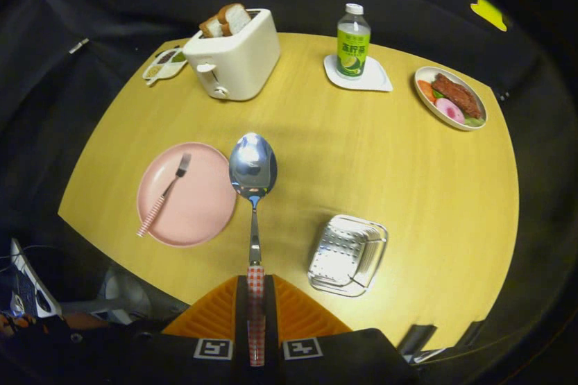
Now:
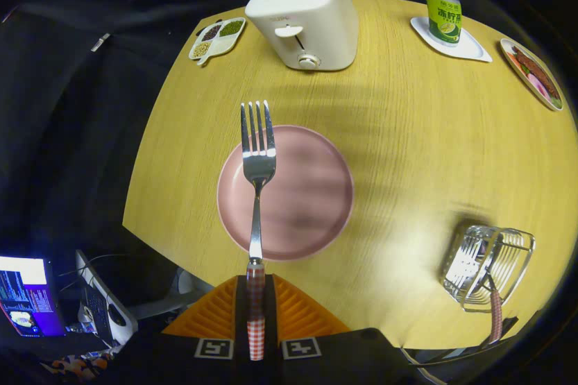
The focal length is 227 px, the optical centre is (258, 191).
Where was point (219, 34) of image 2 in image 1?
[171, 59]
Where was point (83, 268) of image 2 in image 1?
[17, 255]
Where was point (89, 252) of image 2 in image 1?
[23, 241]
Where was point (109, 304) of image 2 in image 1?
[37, 290]
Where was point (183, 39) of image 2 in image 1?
[143, 59]
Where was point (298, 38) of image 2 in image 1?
[214, 73]
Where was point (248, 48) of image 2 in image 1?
[188, 76]
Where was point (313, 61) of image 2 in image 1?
[223, 92]
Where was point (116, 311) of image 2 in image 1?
[43, 297]
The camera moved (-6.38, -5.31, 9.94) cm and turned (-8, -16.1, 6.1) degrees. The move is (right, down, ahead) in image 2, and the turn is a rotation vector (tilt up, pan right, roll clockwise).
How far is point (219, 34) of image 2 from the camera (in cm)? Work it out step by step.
Match in image 1: (171, 59)
Lens distortion: too large to triangulate
Estimated depth ≈ 45.8 cm
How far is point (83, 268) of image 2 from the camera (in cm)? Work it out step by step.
Match in image 1: (17, 255)
Lens distortion: too large to triangulate
Estimated depth ≈ 69.5 cm
